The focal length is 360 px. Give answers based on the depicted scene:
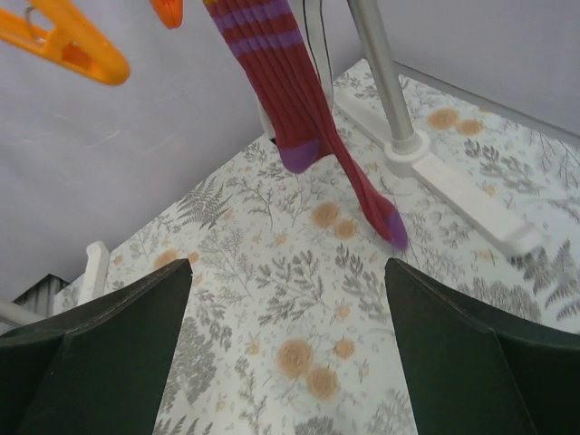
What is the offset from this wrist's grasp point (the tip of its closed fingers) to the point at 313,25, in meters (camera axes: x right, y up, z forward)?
(0.019, 0.170, 0.123)

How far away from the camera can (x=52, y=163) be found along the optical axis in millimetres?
554

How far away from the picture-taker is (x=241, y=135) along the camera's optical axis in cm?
65.2

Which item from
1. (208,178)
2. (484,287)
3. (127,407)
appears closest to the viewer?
(127,407)

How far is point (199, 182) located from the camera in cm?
67.0

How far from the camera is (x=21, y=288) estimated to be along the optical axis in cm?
66.0

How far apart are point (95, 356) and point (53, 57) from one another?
0.115 meters

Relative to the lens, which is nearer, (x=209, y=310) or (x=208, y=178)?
(x=209, y=310)

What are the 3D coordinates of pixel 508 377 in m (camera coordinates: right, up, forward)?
(0.041, -0.029, 0.065)

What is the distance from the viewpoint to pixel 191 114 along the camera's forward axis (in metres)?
0.597

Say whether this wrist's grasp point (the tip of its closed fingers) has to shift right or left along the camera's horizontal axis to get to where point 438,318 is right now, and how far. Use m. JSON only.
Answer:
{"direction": "right", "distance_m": 0.042}

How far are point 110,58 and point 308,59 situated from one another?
140 mm

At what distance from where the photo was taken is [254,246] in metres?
0.486

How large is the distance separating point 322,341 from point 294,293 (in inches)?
2.69

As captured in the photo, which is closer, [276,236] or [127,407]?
[127,407]

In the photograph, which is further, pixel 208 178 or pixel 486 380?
pixel 208 178

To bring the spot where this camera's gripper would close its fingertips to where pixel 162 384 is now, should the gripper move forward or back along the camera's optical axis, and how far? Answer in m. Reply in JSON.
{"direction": "back", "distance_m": 0.031}

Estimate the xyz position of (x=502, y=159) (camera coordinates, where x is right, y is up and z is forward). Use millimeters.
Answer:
(238, 69, 396)

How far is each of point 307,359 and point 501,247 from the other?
0.218m

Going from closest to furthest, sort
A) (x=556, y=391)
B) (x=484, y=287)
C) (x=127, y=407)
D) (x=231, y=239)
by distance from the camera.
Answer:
(x=556, y=391)
(x=127, y=407)
(x=484, y=287)
(x=231, y=239)

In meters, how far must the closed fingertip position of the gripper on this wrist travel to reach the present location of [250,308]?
0.297

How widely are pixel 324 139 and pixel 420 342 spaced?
0.217m

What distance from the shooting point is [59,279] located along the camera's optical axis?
67.6cm

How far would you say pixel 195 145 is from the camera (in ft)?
2.063

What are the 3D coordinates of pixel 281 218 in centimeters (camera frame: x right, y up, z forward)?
(-1.2, 0.4, 49.4)

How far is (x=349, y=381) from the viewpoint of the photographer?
1.092 feet

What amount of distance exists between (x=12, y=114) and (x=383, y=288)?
552 mm
